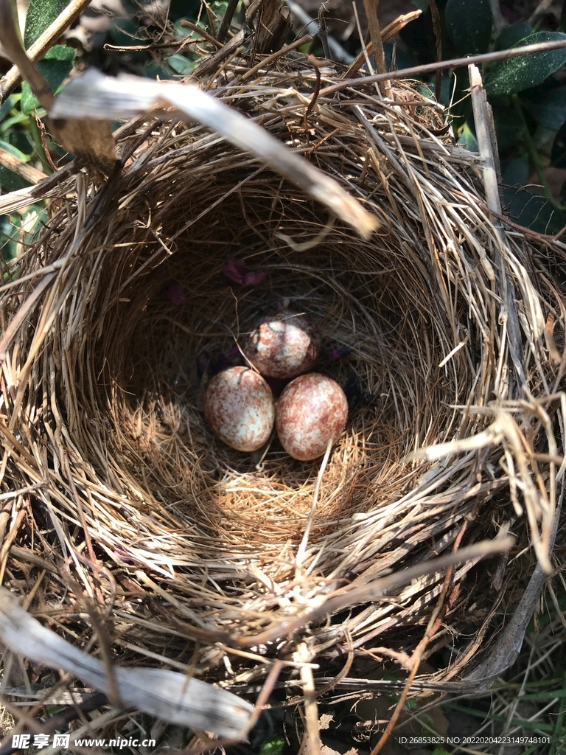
### Quick check: width of the brown speckled egg @ (310, 415) in millimeters?
20 millimeters.

### Quick check: width of the plant stem @ (39, 146) in millimeters?
2 millimeters.

### Quick one: depth of the green leaf @ (51, 72) in millimeters?
176 millimeters.

